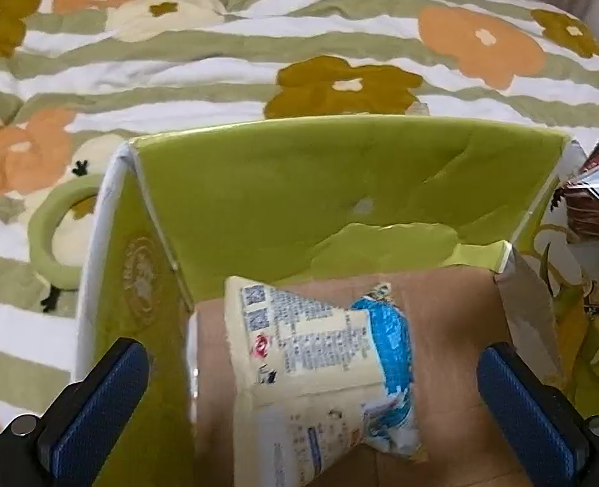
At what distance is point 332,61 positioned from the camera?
2.098 ft

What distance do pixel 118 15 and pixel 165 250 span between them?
75.6cm

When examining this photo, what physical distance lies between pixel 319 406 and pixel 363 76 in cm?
58.2

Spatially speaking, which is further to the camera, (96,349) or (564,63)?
(564,63)

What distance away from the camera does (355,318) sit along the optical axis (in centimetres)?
17.8

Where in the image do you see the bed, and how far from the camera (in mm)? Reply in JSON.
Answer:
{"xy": [250, 34], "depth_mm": 676}

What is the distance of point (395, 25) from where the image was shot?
687 mm

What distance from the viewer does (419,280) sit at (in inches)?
10.11

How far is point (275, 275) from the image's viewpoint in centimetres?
25.2

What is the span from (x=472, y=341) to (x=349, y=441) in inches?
5.14

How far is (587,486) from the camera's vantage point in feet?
0.15

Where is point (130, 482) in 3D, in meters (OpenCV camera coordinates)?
(-0.068, 0.095, 0.124)

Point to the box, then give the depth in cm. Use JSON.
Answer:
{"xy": [315, 187], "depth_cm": 20.4}

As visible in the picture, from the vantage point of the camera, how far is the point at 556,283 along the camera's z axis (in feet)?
0.68

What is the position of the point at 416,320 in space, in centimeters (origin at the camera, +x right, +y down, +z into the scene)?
(7.6, 5.1, 24.7)

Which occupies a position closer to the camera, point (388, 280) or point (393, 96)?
point (388, 280)

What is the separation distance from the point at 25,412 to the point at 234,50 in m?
0.69

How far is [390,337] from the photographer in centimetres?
17.3

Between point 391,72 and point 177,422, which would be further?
point 391,72
